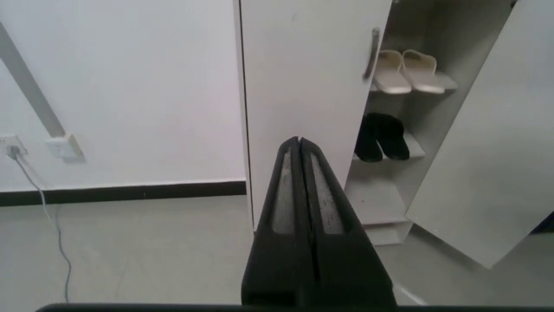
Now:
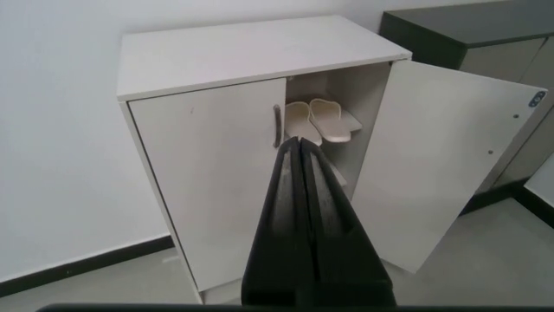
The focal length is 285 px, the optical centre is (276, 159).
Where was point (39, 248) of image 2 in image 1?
[127, 168]
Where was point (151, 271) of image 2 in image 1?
[213, 213]
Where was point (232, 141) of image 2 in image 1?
[325, 61]
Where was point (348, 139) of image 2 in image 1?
[442, 91]
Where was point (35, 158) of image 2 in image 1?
[142, 78]
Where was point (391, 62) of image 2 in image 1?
[514, 2]
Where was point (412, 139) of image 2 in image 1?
[520, 98]
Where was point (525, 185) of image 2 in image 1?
out of view
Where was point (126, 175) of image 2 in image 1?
[210, 112]
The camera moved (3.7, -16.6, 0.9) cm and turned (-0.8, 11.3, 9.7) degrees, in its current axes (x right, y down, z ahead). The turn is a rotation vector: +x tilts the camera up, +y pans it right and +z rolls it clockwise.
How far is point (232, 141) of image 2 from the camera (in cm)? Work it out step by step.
In image 1: (325, 61)
Lens distortion: small
With the camera's turn undone = (325, 61) rotated by (0.8, -11.3, -9.7) degrees = (251, 55)
Parallax in y = 55 − 141 = -86 px
Pixels from centre = 55 − 159 = -104 px
Depth = (focal length × move down − pixels from centre × move ahead) ÷ parallax = (285 × (-16.6) − (-104) × 0.9) ÷ (-86) = (-4731 − (-93.6)) ÷ (-86) = -4637.4 ÷ (-86) = 53.9 cm
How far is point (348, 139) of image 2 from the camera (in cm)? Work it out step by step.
In image 1: (442, 91)
Lens distortion: small
With the camera's turn undone = (442, 91) rotated by (0.8, -11.3, -9.7) degrees = (362, 72)
Parallax in y = 72 − 139 = -67 px
Pixels from centre = 72 − 159 = -87 px
Depth = (focal length × move down − pixels from centre × move ahead) ÷ parallax = (285 × (-16.6) − (-87) × 0.9) ÷ (-67) = (-4731 − (-78.3)) ÷ (-67) = -4652.7 ÷ (-67) = 69.4 cm
